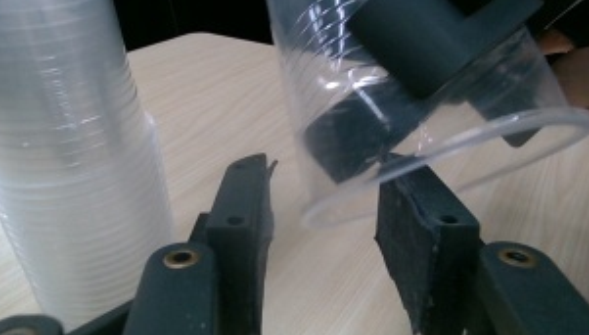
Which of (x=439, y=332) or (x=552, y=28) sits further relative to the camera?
(x=552, y=28)

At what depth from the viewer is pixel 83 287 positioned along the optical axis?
0.590 feet

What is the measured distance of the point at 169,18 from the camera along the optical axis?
160.2cm

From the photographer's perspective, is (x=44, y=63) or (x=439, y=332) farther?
(x=44, y=63)

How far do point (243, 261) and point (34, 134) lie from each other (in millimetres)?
111

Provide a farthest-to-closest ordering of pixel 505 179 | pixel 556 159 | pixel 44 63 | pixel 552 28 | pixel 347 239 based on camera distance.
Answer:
pixel 556 159 > pixel 505 179 > pixel 347 239 > pixel 552 28 > pixel 44 63

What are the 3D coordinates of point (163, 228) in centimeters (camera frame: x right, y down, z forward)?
(-6.1, 2.8, 19.7)

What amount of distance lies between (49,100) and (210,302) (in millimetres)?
117

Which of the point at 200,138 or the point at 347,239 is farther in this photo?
the point at 200,138

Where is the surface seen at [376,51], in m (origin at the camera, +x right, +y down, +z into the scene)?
(0.018, -0.025, 0.091)

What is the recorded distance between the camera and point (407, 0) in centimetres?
8.5

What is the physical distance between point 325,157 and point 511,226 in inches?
8.42

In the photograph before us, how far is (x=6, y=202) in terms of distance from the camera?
157mm

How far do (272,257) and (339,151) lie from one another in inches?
6.06

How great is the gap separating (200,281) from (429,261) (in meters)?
0.041

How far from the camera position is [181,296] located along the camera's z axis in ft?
0.205

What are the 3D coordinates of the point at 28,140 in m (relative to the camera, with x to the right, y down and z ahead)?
(-0.094, -0.010, 0.146)

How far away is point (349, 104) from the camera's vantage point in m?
0.105

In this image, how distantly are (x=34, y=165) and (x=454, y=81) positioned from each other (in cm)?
14.2

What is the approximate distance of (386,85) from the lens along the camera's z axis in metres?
0.099

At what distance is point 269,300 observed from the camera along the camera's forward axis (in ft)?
0.726

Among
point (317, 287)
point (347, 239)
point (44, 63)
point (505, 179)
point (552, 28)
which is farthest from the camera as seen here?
point (505, 179)

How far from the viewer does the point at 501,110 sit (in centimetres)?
9.3
